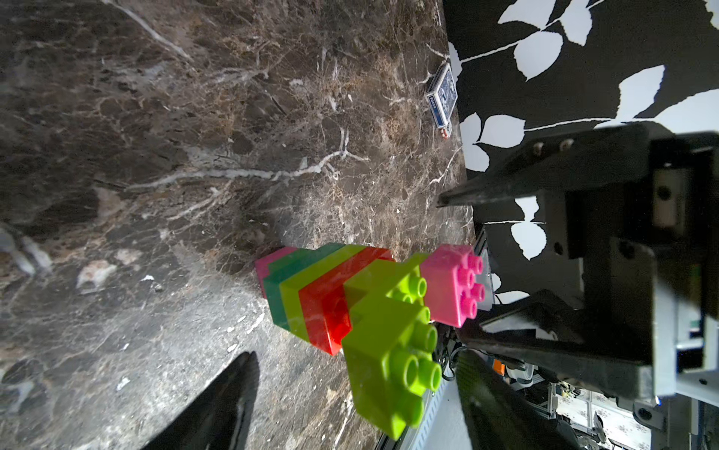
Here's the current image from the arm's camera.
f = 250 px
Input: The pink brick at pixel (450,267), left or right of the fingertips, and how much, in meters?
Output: 0.049 m to the right
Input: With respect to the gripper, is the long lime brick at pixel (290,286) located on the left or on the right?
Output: left
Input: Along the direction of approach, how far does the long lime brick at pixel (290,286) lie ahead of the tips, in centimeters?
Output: ~5.1 cm
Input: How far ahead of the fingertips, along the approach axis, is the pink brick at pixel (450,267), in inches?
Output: ~1.6 in
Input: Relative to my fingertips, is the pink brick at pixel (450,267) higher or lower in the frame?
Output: higher
